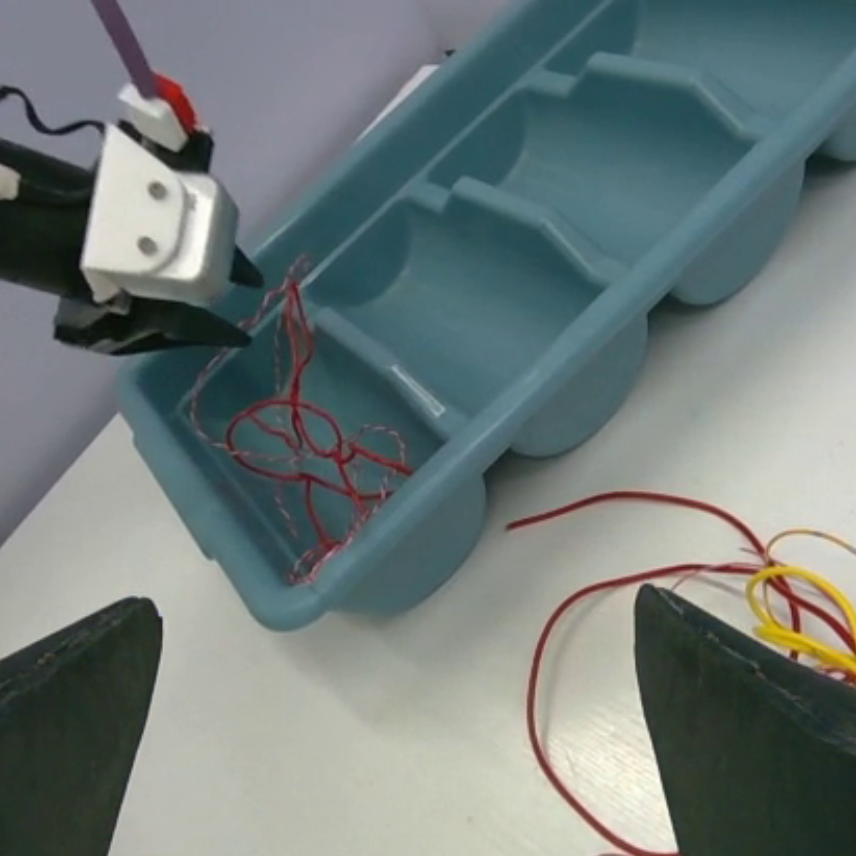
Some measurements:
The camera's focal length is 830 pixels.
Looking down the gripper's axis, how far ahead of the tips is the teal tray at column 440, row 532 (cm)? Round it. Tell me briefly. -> Roughly 17 cm.
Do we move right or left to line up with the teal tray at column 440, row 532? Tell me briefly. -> Right, I think.
